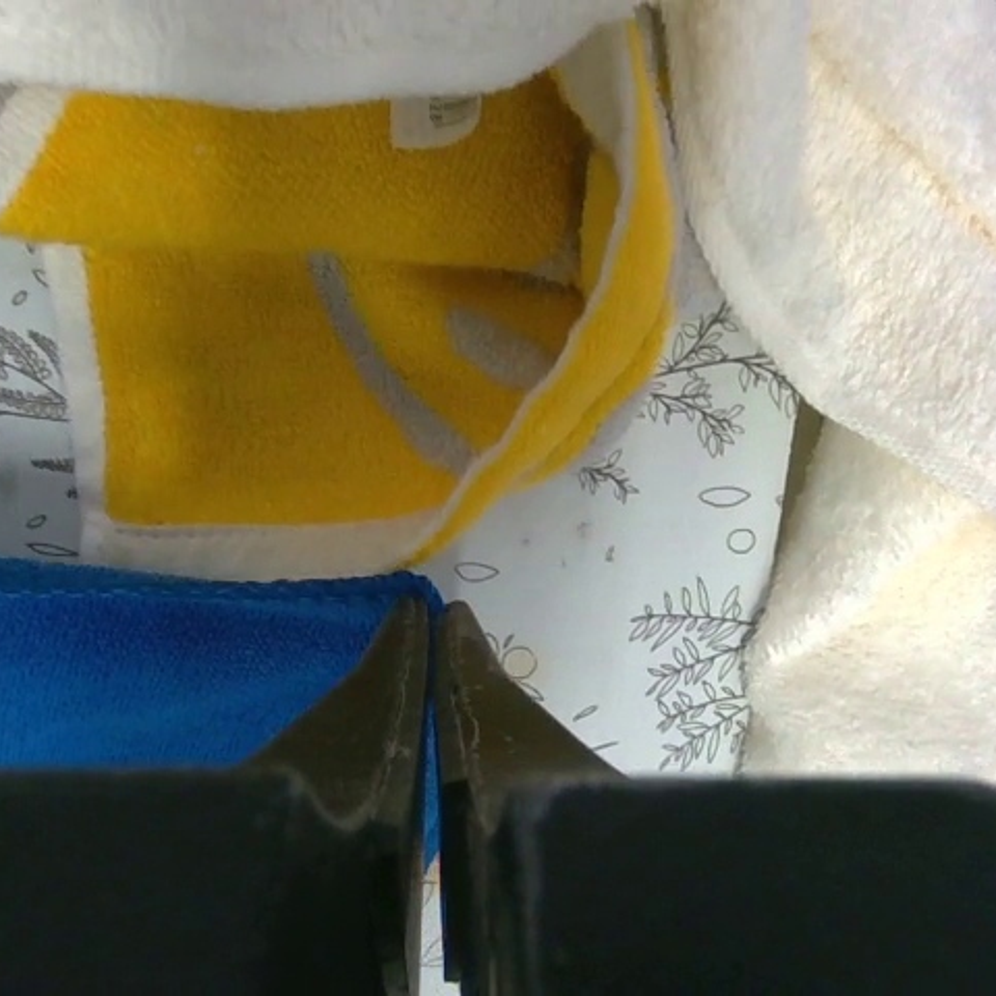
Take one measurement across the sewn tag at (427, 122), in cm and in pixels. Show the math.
True span ≈ 1.3 cm
Endpoints: (391, 122), (478, 122)
Apparent span = 478 - 391 = 87 px
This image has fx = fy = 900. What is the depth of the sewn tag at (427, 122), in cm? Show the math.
Distance = focal length × true span / apparent span = 900 × 1.3 / 87 = 13.4 cm
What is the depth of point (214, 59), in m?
0.101
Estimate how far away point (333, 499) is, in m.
0.166
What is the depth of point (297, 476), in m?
0.167
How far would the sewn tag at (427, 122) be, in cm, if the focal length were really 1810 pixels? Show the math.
Distance = focal length × true span / apparent span = 1810 × 1.3 / 87 = 27.0 cm
